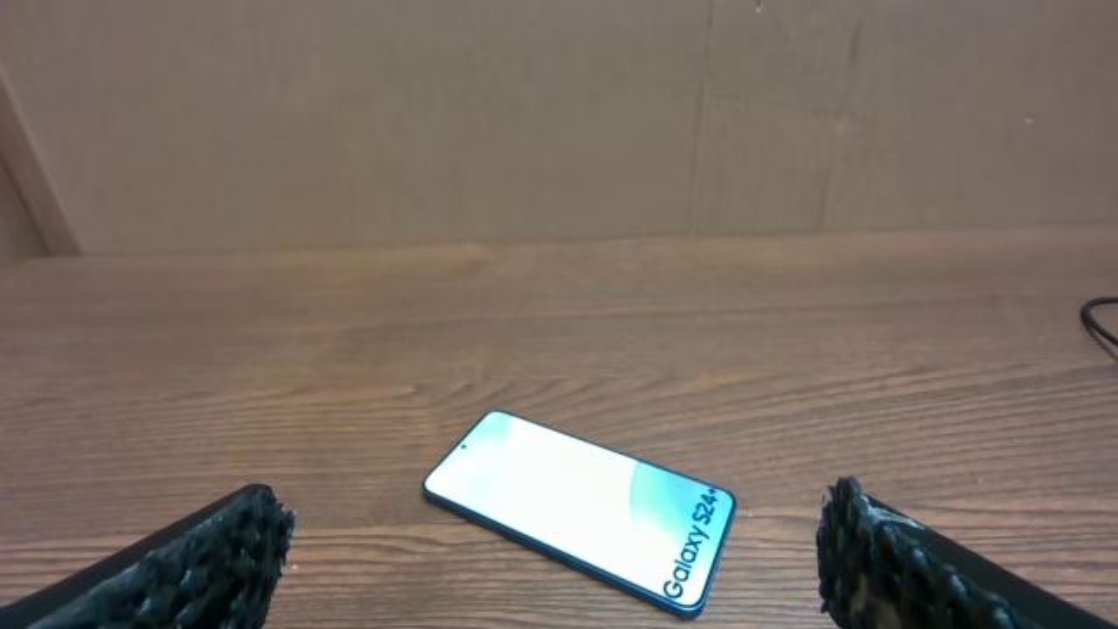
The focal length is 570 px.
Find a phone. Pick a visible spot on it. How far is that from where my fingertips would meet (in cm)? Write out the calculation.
Where the fingertips would meet: pixel (555, 516), depth ≈ 9.5 cm
Phone: pixel (619, 516), depth ≈ 28.2 cm
Forward = object depth - fingertip depth = 28.2 - 9.5 = 18.7 cm
Right of the fingertips ≈ 3.0 cm
Down from the fingertips ≈ 6.6 cm
Distance = √(forward² + right² + down²) = √(18.7² + 3.0² + 6.6²) = 20.1 cm
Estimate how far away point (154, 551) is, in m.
0.069
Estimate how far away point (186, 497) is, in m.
0.317
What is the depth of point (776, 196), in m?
0.603
